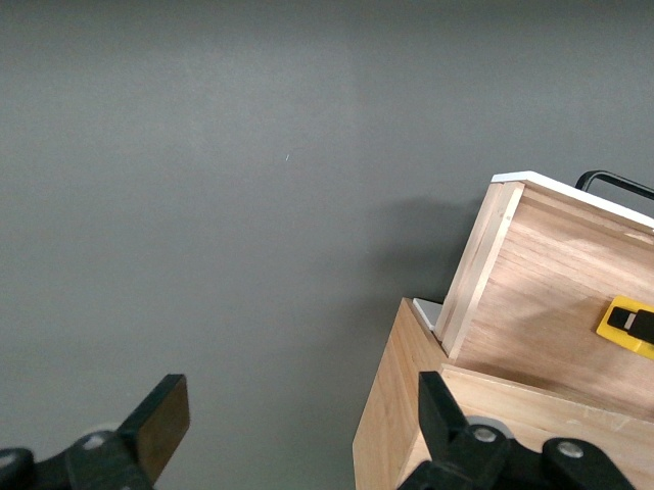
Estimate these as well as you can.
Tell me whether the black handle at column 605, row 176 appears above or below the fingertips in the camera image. In the camera image, the black handle at column 605, row 176 is above the fingertips.
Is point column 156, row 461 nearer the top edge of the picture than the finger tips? No.
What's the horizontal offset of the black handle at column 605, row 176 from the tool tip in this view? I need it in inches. To be in line with the black handle at column 605, row 176, the fingertips should slide 11.5 inches right.
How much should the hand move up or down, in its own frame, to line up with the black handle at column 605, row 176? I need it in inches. For the arm to point straight at the black handle at column 605, row 176, its up/down shift in gripper coordinates is 4.6 inches up.
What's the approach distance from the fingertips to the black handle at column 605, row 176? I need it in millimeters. The approach-axis offset between the TCP and the black handle at column 605, row 176 is 251 millimeters.
